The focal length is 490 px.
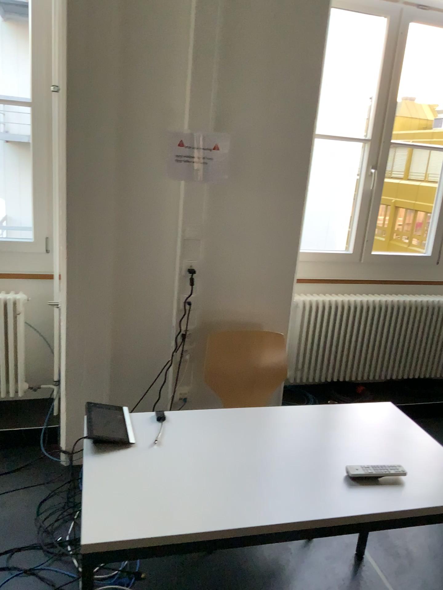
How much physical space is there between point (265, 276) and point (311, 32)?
120 cm

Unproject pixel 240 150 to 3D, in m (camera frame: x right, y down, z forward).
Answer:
(0.09, -0.68, 2.41)

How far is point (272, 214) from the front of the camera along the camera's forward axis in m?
2.53

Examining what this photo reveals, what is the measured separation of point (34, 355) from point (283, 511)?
2054 mm

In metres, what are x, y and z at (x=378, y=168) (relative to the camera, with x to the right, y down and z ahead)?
(1.02, -0.78, 3.18)

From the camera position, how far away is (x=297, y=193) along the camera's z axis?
252cm

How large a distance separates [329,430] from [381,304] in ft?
5.91

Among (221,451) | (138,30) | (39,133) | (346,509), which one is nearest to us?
(346,509)

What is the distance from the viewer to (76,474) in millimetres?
2516

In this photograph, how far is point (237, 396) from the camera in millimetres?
2375

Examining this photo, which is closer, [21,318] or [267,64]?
[267,64]

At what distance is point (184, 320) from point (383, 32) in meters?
2.15

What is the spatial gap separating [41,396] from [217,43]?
7.09ft

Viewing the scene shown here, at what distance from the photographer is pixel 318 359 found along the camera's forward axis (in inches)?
131

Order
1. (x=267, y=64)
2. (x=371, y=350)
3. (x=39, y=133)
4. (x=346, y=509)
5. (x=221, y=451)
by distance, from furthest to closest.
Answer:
(x=371, y=350)
(x=39, y=133)
(x=267, y=64)
(x=221, y=451)
(x=346, y=509)

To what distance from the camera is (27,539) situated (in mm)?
2051

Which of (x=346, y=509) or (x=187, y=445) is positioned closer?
(x=346, y=509)

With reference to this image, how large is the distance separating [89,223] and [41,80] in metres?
0.86

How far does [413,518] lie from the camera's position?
138 cm

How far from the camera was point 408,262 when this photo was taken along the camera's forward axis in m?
3.48

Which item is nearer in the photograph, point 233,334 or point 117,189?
point 117,189

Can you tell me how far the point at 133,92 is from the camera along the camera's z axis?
2.19 metres

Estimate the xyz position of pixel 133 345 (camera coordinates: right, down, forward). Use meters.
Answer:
(-0.45, 0.30, 2.53)
